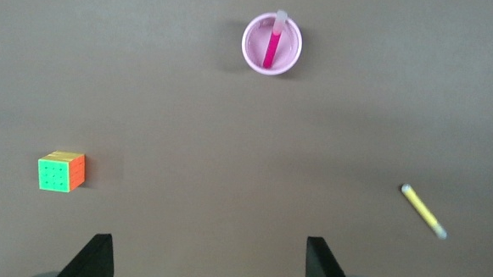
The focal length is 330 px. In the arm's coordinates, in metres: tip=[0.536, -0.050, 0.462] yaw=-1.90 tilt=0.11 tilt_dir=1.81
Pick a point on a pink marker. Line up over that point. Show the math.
Pink marker: at (282, 15)
Where the gripper would land: (247, 128)
Error right in the picture ~ 0.056 m
Error up in the picture ~ 0.182 m
Picture right, in the arm's axes = (cos(yaw), sin(yaw)) = (cos(-1.90), sin(-1.90)) = (-0.323, -0.946)
Picture up, in the arm's axes = (-sin(yaw), cos(yaw)) = (0.946, -0.323)
Move = error right * picture right + error up * picture up = 0.056 * (-0.323, -0.946) + 0.182 * (0.946, -0.323) = (0.154, -0.112) m
Goal = tip + move = (0.536, -0.050) + (0.154, -0.112) = (0.690, -0.162) m
Length of the move = sqrt(0.154**2 + (-0.112)**2) = 0.190 m
Lined up before moving (within 0.02 m)? 0.190 >= 0.02, so no
